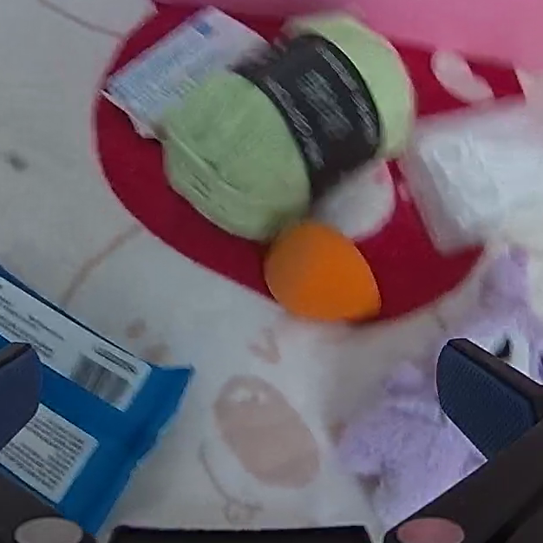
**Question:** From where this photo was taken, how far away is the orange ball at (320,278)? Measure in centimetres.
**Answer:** 26.4 cm

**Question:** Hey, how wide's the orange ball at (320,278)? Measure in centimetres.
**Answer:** 4.5 cm

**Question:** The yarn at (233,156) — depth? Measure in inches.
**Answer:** 10.1 in

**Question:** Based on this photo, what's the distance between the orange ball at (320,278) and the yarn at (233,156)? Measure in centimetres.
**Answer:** 6.1 cm

